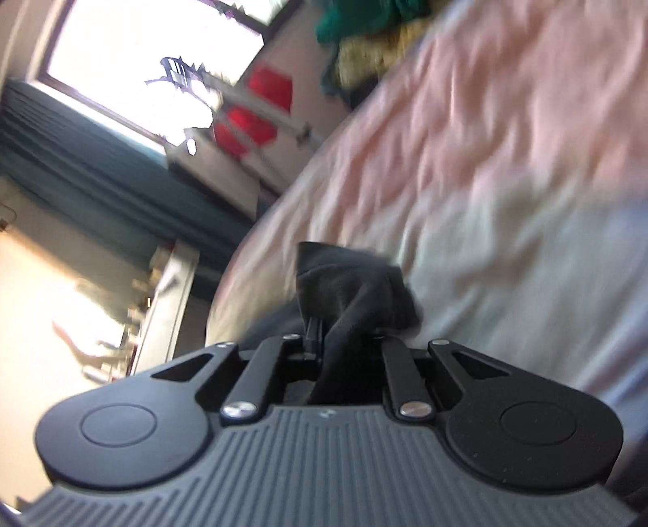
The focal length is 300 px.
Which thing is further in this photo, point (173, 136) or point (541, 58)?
point (173, 136)

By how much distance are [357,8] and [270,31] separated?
53.8 centimetres

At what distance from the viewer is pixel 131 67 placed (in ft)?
4.21

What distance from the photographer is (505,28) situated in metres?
0.24

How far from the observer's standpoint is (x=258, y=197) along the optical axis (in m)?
1.09

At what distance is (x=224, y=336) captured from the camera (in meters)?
0.43

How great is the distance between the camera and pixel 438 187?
252mm

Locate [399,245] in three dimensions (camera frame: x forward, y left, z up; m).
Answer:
(0.263, -0.061, 0.008)

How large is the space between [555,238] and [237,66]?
71.26 inches

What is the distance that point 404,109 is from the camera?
12.99 inches

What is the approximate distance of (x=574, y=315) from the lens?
119 millimetres

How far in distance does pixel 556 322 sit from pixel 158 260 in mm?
1899

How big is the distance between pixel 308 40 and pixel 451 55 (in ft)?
4.41

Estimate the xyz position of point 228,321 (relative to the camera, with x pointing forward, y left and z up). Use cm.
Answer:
(44.2, 15.7, -10.3)

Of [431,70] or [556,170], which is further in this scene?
[431,70]

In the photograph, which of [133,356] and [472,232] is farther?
[133,356]

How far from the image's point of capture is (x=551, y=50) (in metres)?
0.18

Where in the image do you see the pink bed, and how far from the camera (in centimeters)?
[506, 170], 19.8 centimeters
